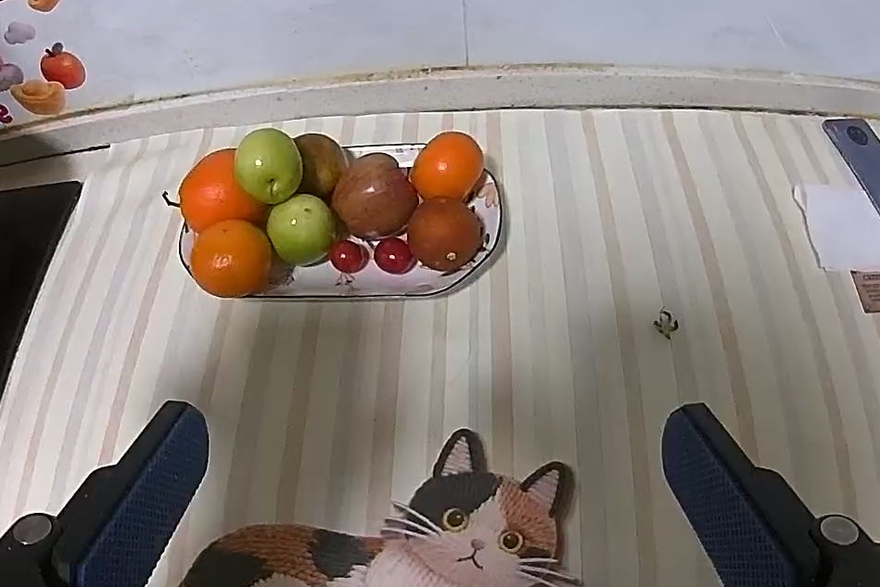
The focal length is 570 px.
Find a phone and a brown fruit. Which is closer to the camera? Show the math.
Phone: at (856, 141), depth ≈ 51.5 cm
Brown fruit: at (377, 199), depth ≈ 44.5 cm
Depths: 44.5 < 51.5
Answer: brown fruit
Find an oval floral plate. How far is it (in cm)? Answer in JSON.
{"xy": [321, 279], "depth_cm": 46.5}
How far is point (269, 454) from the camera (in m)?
0.389
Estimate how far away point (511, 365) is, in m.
0.417
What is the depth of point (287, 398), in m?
0.414
